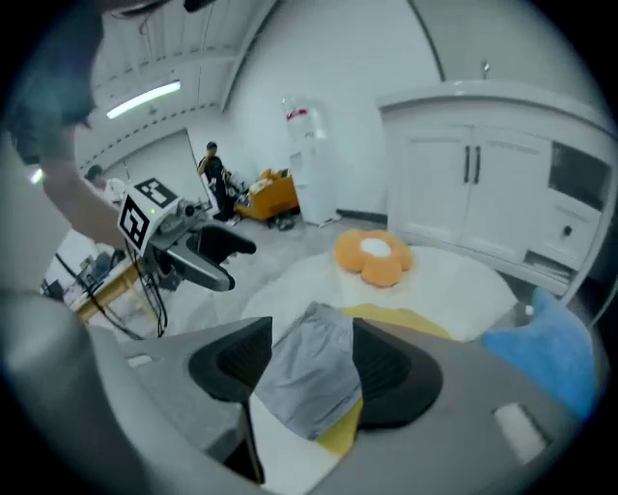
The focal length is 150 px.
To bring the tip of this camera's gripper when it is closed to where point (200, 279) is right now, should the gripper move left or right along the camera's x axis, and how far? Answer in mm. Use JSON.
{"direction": "left", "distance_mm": 122}

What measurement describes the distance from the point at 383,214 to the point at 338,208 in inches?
20.35

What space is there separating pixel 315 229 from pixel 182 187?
350.6cm

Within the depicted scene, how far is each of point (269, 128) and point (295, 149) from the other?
102.8 cm

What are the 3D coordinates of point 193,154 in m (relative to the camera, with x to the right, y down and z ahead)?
(-2.712, -2.259, 2.516)

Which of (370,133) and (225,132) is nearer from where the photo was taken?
(370,133)

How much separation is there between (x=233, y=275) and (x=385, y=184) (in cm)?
140.0

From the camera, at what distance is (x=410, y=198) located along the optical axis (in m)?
0.528

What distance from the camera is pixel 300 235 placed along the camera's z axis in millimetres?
1418

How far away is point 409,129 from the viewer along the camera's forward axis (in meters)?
0.378

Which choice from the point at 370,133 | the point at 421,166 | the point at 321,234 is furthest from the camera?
the point at 321,234

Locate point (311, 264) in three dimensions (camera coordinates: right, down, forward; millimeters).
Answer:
(7, 52, 545)

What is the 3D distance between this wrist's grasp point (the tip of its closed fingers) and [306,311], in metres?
0.291

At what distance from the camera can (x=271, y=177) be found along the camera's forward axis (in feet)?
5.461

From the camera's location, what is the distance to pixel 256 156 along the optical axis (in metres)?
2.331

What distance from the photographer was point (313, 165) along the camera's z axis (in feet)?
4.035

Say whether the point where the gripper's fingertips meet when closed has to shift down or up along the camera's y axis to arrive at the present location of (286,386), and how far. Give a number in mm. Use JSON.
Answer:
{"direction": "down", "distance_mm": 206}

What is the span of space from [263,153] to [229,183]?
2.806ft

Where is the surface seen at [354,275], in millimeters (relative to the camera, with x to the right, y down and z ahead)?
(154, 83, 480)

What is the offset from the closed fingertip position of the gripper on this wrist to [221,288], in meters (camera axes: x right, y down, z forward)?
(-0.095, -0.009, 0.046)

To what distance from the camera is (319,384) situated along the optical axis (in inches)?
8.10

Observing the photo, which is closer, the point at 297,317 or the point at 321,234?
the point at 297,317

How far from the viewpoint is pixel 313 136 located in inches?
44.63

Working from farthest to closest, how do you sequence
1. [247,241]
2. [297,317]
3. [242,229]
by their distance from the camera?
1. [242,229]
2. [297,317]
3. [247,241]

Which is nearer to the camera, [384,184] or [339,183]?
[384,184]

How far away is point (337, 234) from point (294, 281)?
862 mm

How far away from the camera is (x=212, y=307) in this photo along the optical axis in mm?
796
